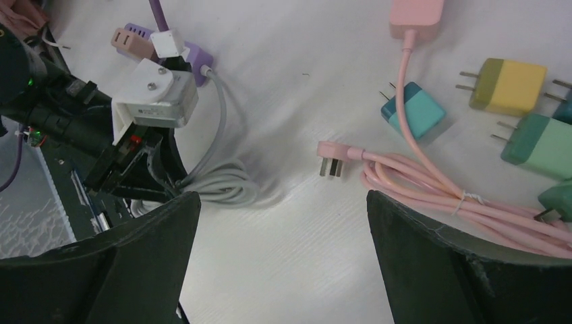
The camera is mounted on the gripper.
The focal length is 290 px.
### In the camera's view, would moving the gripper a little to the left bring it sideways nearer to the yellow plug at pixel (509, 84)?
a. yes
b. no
b

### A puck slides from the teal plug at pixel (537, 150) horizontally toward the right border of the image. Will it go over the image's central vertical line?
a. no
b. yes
a

